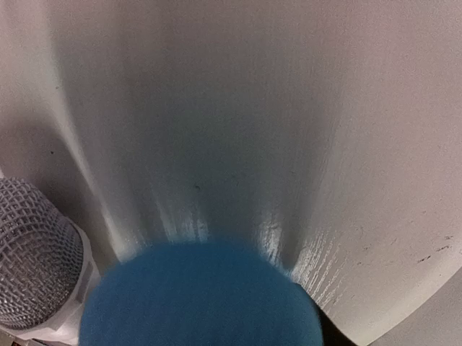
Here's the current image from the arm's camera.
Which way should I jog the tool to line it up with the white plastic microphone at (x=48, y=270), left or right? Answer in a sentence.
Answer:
Aligning the TCP with the white plastic microphone at (x=48, y=270) requires a shift to the left.
